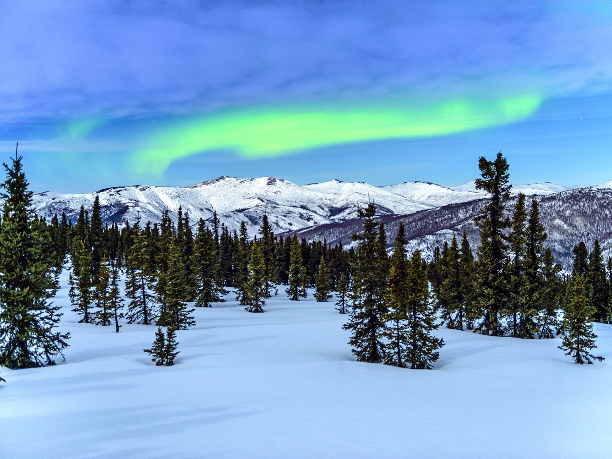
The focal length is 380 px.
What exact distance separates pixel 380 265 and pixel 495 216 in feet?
43.8

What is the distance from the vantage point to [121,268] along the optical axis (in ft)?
265

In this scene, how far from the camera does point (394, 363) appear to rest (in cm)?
2222

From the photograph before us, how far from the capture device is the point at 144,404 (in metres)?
12.9

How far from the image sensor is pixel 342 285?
190 ft

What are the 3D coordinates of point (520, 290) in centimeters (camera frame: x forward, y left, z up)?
(2907, -1661, -470)

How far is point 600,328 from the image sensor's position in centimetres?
3652

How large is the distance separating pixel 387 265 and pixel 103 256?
68.6 metres

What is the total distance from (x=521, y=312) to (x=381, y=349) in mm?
13743

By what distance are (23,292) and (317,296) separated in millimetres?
54957

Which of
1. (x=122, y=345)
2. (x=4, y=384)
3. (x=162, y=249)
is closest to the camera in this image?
(x=4, y=384)

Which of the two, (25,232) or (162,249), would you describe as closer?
(25,232)

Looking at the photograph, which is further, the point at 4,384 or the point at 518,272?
the point at 518,272

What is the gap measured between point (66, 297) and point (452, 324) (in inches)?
2083

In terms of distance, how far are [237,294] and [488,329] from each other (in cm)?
3824

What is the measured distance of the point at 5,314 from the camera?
1743cm

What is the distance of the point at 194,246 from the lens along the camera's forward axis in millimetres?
55178

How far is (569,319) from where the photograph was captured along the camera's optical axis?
2309cm

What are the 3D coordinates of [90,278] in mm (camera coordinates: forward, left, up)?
(45951, 25580, -5809)

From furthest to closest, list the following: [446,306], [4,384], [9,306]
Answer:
[446,306], [9,306], [4,384]

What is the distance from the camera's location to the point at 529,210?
32.2 meters

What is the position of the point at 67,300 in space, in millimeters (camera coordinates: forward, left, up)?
(53580, 33013, -9868)

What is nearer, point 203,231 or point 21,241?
point 21,241
